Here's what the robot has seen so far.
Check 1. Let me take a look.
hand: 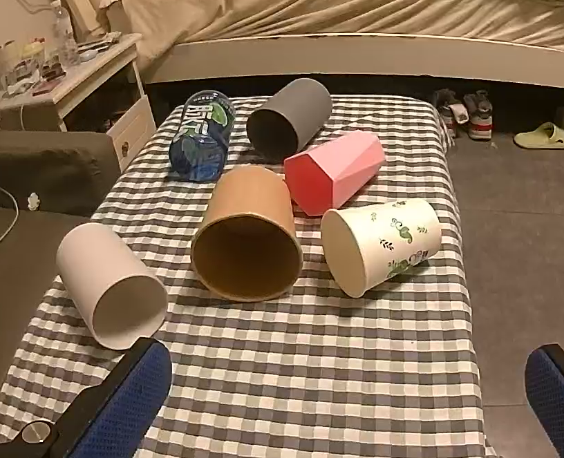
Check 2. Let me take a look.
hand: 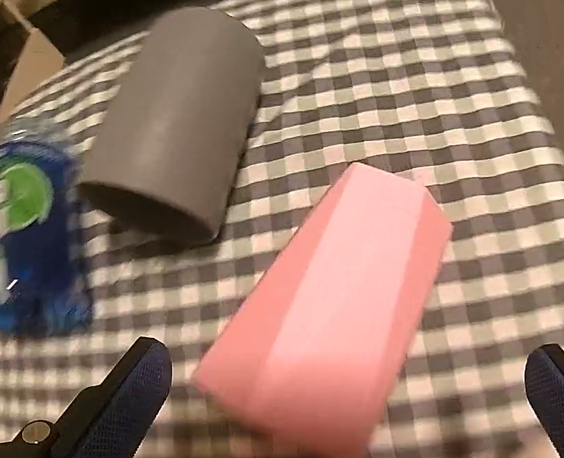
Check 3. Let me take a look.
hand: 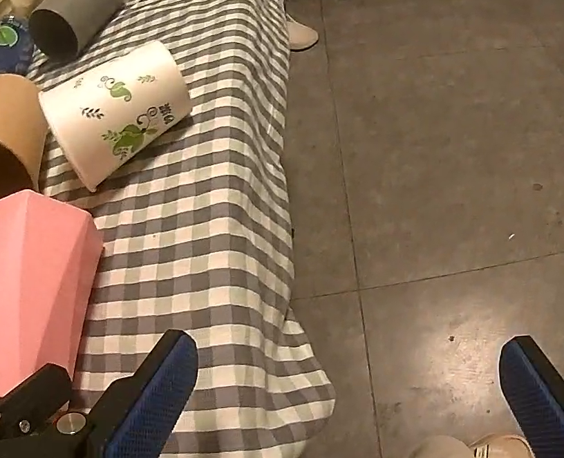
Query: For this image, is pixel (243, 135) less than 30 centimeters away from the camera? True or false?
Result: True.
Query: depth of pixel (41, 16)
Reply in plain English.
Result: Roughly 33 centimeters.
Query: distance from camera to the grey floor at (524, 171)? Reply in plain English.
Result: Estimated at 73 centimeters.
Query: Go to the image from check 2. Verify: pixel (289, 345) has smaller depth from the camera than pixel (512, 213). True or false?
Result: True.
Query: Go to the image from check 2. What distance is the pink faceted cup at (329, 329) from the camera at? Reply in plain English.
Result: It's roughly 12 centimeters from the lens.
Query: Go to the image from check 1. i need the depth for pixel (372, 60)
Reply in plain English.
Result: I'd say 124 centimeters.
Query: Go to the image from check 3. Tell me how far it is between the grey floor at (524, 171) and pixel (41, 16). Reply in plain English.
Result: About 82 centimeters, straight-line.
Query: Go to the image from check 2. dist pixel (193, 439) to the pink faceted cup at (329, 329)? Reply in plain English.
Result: Somewhere around 10 centimeters.
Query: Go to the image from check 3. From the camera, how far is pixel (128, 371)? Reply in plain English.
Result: About 19 centimeters.
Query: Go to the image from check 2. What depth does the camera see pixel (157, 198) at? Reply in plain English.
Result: I'd say 16 centimeters.
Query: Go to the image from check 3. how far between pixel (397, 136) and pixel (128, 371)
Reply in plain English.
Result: approx 78 centimeters
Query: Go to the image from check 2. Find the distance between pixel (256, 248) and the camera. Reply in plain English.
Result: Roughly 20 centimeters from the viewpoint.
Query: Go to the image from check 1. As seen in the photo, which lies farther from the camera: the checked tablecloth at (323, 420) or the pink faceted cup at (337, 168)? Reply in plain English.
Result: The pink faceted cup is further.
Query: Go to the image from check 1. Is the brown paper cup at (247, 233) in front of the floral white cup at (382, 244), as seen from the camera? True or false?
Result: False.
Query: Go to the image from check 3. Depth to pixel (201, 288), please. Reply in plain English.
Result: The camera is 20 centimeters from pixel (201, 288).
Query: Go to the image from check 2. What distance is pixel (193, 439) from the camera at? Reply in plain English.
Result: I'd estimate 18 centimeters.
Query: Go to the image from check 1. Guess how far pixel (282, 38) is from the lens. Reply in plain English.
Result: It's roughly 125 centimeters from the lens.
